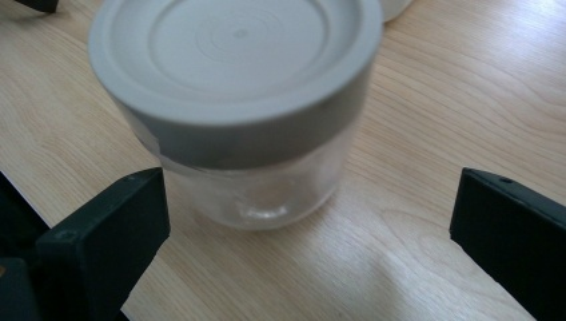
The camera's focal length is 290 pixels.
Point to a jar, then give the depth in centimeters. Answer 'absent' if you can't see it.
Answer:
<240, 113>, 6.0 cm
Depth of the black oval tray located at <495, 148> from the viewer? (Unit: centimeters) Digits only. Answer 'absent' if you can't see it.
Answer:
absent
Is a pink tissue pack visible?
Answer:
no
